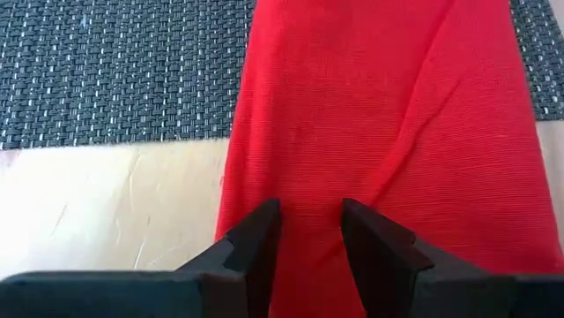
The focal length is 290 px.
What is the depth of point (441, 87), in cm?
11.9
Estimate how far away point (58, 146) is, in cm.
11.4
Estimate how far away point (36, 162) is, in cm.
11.2
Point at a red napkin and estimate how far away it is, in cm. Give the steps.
Location: (384, 120)
Edges: (227, 159), (541, 159)
Apparent span = 541 - 227 = 314 px
Actual span ~ 12.2 cm
Distance from the camera = focal length * actual span / apparent span = 290 * 12.2 / 314 = 11.3 cm
